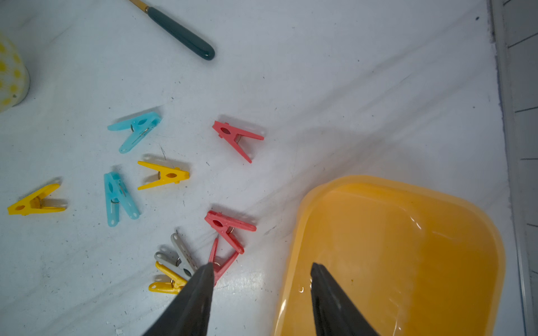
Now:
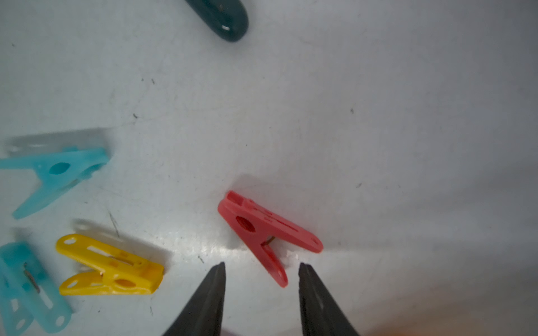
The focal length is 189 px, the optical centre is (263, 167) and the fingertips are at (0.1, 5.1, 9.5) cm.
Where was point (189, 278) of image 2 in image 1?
[202, 176]
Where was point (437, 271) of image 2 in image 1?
[327, 145]
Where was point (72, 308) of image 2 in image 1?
[140, 211]
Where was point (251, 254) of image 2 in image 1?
[231, 150]
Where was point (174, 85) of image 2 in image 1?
[188, 82]
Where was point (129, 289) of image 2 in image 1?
[173, 178]
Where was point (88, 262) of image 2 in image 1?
[153, 166]
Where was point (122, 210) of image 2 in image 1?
[167, 144]
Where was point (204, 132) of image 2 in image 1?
[202, 99]
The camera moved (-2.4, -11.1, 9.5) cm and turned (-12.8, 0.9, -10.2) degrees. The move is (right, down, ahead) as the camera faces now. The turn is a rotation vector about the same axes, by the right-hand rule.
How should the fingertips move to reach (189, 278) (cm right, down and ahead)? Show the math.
Same point in image 1: (202, 176)
Lens distortion: small
Corrected for the turn = (202, 176) rotated by (12.8, -0.9, 10.2) degrees = (201, 122)
Shift in y = 122 - 278 = -156 px
Pixels from centre = 122 - 167 = -45 px
Depth = (focal length * move down - pixels from centre * move ahead) / shift = (189 * (-11.1) - (-45) * 9.5) / (-156) = (-2097.9 - (-427.5)) / (-156) = -1670.4 / (-156) = 10.7 cm
Right of the camera: about -4.2 cm
Down from the camera: about 5.9 cm
From the fingertips = (right, down, depth) - fingertips = (-4.2, 5.9, 10.7) - (0.1, 5.1, 9.5) = (-4.3, 0.8, 1.2) cm
Would the fingertips close on that exact spot? maybe
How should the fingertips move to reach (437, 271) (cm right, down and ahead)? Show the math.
Same point in image 1: (327, 145)
Lens distortion: small
Corrected for the turn = (327, 145) rotated by (12.8, -0.9, 10.2) degrees = (333, 113)
Shift in y = 113 - 271 = -158 px
Pixels from centre = 113 - 167 = -54 px
Depth = (focal length * move down - pixels from centre * move ahead) / shift = (189 * (-11.1) - (-54) * 9.5) / (-158) = (-2097.9 - (-513)) / (-158) = -1584.9 / (-158) = 10.0 cm
Right of the camera: about 9.3 cm
Down from the camera: about 5.1 cm
From the fingertips = (right, down, depth) - fingertips = (9.3, 5.1, 10.0) - (0.1, 5.1, 9.5) = (9.2, 0.0, 0.5) cm
Would the fingertips close on that exact spot? no
